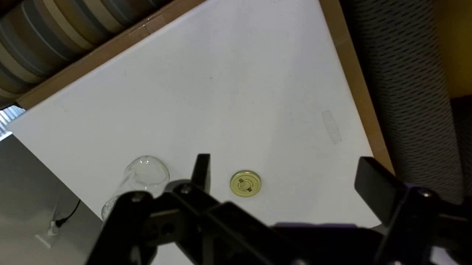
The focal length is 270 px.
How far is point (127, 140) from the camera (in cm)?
53.5
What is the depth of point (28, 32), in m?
0.479
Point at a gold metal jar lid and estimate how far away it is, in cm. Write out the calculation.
Position in the image: (245, 183)
Edges: (230, 183), (261, 183)
Span in pixels = 261 - 230 = 31 px
Physical span: about 6.7 cm
Depth = focal length * physical span / span in pixels = 270 * 6.7 / 31 = 58.4 cm
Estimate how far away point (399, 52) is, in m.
0.520
